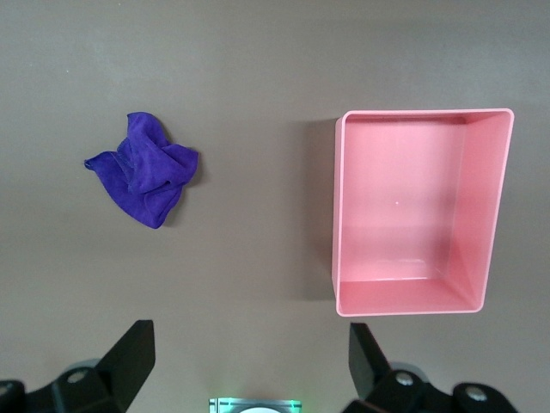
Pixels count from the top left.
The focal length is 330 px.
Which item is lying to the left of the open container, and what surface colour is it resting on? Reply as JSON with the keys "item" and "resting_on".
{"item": "purple cloth", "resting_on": "grey surface"}
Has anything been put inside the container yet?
No, it's empty.
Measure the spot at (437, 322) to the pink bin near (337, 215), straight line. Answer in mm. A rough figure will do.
339
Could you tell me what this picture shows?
A crumpled purple cloth and an empty pink bin sit on a plain grey surface, with black gripper parts visible along the bottom edge.
